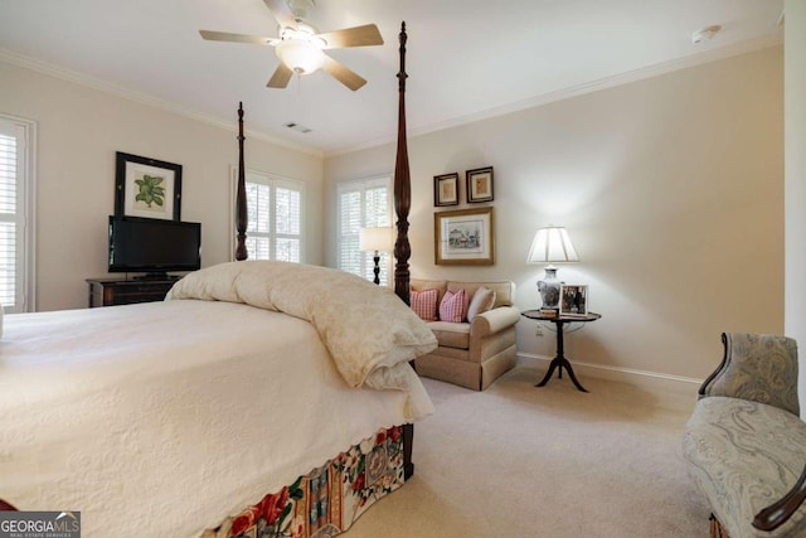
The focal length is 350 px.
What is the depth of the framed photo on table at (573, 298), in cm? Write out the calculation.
Edge pixels: (573, 284), (573, 317)
True span ~ 29.6 cm
Span in pixels = 317 - 284 = 33 px
Depth = focal length * true span / span in pixels = 350 * 29.6 / 33 = 313.9 cm
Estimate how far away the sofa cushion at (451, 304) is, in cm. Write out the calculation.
Edge pixels: (461, 289), (461, 322)
True span ~ 35.1 cm
Span in pixels = 322 - 289 = 33 px
Depth = focal length * true span / span in pixels = 350 * 35.1 / 33 = 372.3 cm
